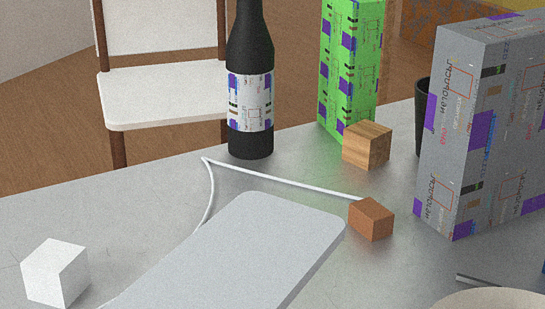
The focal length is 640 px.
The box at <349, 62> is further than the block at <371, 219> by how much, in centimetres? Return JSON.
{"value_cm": 13.8}

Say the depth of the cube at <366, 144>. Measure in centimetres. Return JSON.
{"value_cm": 77.5}

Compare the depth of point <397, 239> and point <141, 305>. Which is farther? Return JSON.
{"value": "point <397, 239>"}

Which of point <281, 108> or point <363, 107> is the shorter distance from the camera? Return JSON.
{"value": "point <363, 107>"}

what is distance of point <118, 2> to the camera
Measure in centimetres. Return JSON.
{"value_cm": 193.8}

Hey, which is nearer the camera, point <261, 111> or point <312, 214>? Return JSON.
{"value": "point <312, 214>"}

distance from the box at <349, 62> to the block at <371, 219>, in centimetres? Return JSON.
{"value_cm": 22.6}

